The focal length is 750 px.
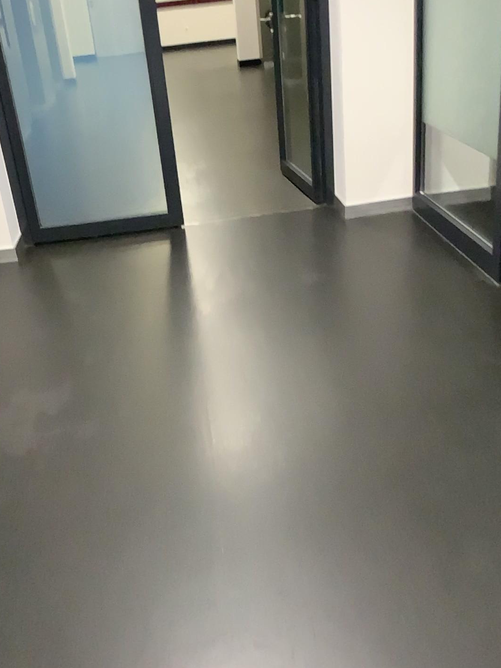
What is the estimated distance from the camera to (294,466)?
2.30 meters

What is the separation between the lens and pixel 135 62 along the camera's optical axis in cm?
405

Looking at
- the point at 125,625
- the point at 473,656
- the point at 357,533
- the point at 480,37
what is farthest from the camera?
the point at 480,37

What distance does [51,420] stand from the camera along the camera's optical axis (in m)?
2.65

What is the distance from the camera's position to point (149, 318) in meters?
3.30

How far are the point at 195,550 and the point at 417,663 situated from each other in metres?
0.63

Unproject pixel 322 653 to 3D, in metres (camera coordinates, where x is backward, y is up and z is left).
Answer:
(-1.70, -0.70, -0.16)

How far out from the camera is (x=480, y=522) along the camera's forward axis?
6.63 feet

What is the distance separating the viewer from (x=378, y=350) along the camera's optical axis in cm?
290

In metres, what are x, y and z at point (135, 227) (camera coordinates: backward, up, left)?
(-4.40, 0.64, 0.68)

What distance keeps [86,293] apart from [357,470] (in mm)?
1852

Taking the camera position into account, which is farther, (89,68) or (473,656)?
(89,68)

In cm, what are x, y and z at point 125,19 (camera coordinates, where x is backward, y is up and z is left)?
(-396, 171, 68)

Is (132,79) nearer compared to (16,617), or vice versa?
(16,617)

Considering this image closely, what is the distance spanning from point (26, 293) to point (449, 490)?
2361 millimetres

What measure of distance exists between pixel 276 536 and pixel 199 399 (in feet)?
2.49

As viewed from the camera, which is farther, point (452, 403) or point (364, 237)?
point (364, 237)

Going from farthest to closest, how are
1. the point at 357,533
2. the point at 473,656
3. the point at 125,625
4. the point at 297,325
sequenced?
the point at 297,325, the point at 357,533, the point at 125,625, the point at 473,656

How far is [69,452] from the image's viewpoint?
247 cm

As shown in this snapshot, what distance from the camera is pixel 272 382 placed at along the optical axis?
2.74 m

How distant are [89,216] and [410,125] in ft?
6.33

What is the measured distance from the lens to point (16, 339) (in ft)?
10.6

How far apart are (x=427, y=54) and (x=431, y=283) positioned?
1440mm
